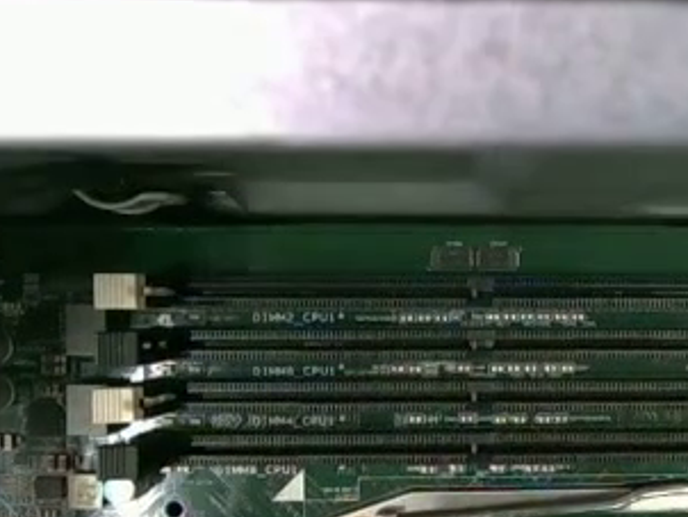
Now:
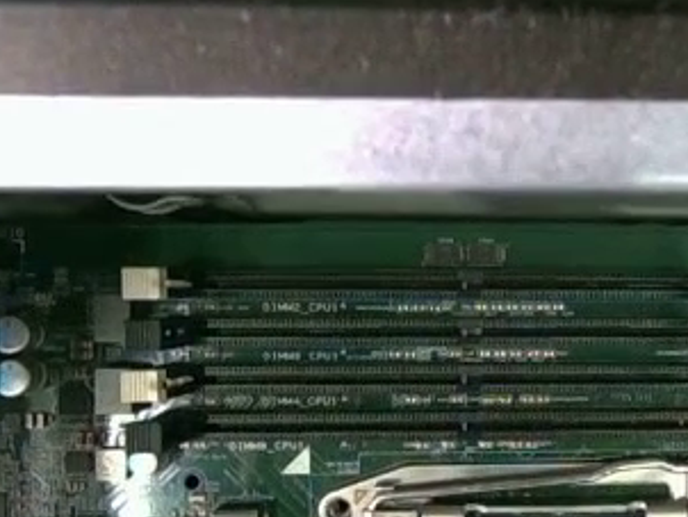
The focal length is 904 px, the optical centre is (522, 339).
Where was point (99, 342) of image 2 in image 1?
[72, 356]
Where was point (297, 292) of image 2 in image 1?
[290, 301]
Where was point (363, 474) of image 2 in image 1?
[363, 501]
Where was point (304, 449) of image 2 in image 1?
[298, 474]
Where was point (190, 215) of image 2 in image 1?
[171, 215]
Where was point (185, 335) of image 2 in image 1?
[167, 349]
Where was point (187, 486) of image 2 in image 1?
[169, 514]
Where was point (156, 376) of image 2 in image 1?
[131, 394]
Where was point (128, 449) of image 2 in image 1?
[103, 474]
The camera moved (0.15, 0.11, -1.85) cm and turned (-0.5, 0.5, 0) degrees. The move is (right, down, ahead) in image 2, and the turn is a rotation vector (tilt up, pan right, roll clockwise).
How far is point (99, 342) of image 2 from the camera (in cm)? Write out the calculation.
Same point in image 1: (72, 356)
Lens distortion: small
Without the rotation = (72, 356) rotated by (0.5, -0.5, 0) degrees = (62, 348)
Shift in x = 62 - 99 = -37 px
Pixels from centre = 62 - 522 = -460 px
Depth = (focal length * move right - pixels from centre * move ahead) / shift = (904 * 0.15 - (-460) * (-1.85)) / (-37) = (135.6 - 851) / (-37) = -715.4 / (-37) = 19.3 cm
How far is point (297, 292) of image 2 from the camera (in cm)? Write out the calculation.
Same point in image 1: (290, 301)
Lens distortion: small
Without the rotation = (290, 301) rotated by (0.5, -0.5, 0) degrees = (281, 293)
Shift in x = 281 - 297 = -16 px
Pixels from centre = 281 - 522 = -241 px
Depth = (focal length * move right - pixels from centre * move ahead) / shift = (904 * 0.15 - (-241) * (-1.85)) / (-16) = (135.6 - 445.85) / (-16) = -310.25 / (-16) = 19.4 cm
